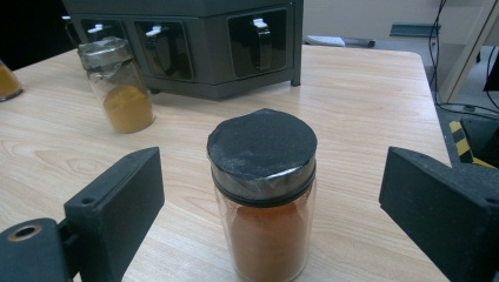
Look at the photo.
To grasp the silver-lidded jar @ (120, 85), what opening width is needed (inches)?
2.1 inches
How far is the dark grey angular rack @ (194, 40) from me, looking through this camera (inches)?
12.8 inches
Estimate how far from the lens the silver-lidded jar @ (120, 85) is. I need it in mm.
289 millimeters
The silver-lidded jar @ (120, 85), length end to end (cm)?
11.1 centimeters
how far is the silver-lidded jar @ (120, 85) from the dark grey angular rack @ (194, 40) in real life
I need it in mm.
106 millimeters
